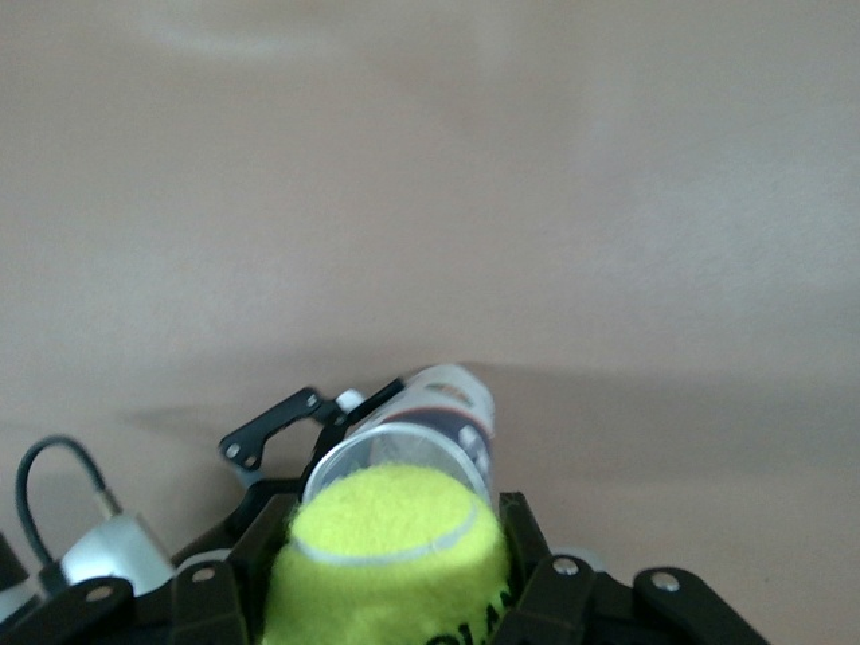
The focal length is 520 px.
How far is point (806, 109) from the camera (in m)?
0.363
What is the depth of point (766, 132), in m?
0.367
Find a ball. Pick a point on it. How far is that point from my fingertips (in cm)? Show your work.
Where the fingertips would meet: at (398, 514), depth ≈ 16.4 cm
Ball: at (393, 558), depth ≈ 10.6 cm
Forward = object depth - fingertip depth = 10.6 - 16.4 = -5.8 cm
Right of the fingertips ≈ 0.3 cm
Down from the fingertips ≈ -1.2 cm
Straight-line distance = √(forward² + right² + down²) = √((-5.8)² + 0.3² + (-1.2)²) = 5.9 cm
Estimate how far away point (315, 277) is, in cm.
41.9
